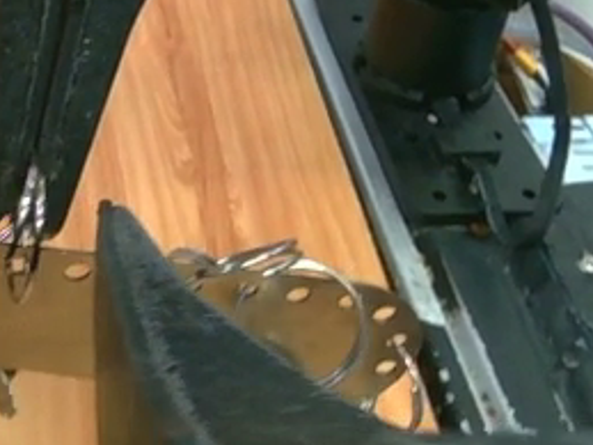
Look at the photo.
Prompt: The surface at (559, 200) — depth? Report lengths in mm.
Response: 477 mm

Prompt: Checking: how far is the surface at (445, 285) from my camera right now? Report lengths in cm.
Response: 44.4 cm

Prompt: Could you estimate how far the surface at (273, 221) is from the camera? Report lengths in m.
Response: 0.451 m

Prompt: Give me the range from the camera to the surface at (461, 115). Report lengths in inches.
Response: 19.9 in

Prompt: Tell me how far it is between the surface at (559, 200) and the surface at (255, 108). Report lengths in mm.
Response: 143 mm

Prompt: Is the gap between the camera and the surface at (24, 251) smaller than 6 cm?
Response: No

